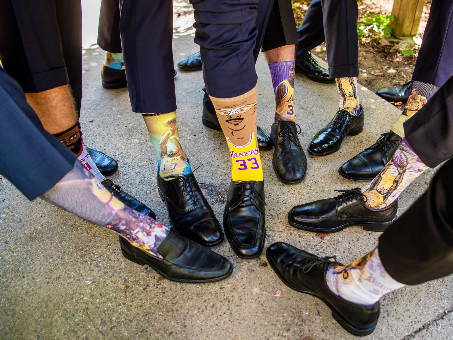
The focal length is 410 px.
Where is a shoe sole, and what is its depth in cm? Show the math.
Position in the image: (328, 304)
Edge pixels: (266, 254), (366, 335)
Size in pixels = sqrt((366 - 266)^2 + (335 - 254)^2) = 129 px
Real size ≈ 25.7 cm
Distance = focal length * real size / size in pixels = 410 * 25.7 / 129 = 81.7 cm
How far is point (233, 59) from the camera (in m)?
0.877
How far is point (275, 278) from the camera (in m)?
0.930
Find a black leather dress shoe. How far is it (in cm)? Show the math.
Position in the image: (316, 285)
Edge pixels: (270, 245), (374, 329)
Size in pixels = sqrt((374 - 270)^2 + (329 - 245)^2) = 134 px
Real size ≈ 27.8 cm
Distance = focal length * real size / size in pixels = 410 * 27.8 / 134 = 85.1 cm
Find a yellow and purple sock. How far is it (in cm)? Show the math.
Position in the image: (284, 89)
Edge pixels: (281, 61), (285, 120)
Size in pixels = sqrt((285 - 281)^2 + (120 - 61)^2) = 59 px
Real size ≈ 18.0 cm
Distance = focal length * real size / size in pixels = 410 * 18.0 / 59 = 125.1 cm
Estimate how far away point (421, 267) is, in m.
0.610
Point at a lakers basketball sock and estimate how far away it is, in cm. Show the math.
Position in the image: (105, 209)
Edge pixels: (58, 182), (161, 242)
Size in pixels = sqrt((161 - 58)^2 + (242 - 182)^2) = 119 px
Real size ≈ 22.5 cm
Distance = focal length * real size / size in pixels = 410 * 22.5 / 119 = 77.5 cm
